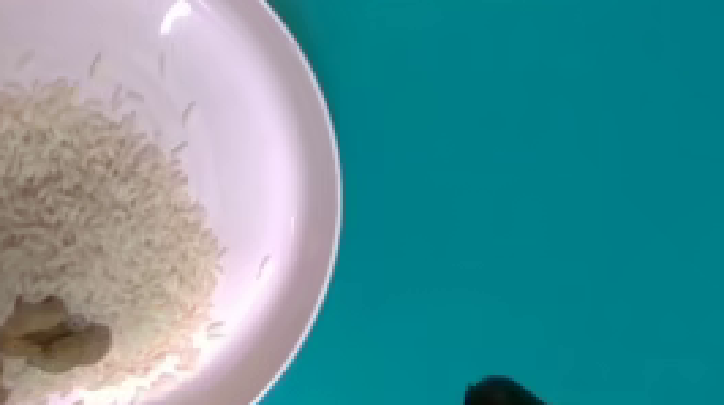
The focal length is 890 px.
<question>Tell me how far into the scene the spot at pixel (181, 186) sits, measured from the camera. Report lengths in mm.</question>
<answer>274 millimetres</answer>
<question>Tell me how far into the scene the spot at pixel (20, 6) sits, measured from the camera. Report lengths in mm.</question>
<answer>247 millimetres</answer>
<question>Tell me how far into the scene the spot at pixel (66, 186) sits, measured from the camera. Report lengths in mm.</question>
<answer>258 millimetres</answer>
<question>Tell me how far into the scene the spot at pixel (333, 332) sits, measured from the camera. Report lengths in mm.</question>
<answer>310 millimetres</answer>
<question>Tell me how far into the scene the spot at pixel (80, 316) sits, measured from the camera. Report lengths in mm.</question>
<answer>265 millimetres</answer>
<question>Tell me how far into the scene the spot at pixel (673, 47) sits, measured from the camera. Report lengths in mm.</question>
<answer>314 millimetres</answer>
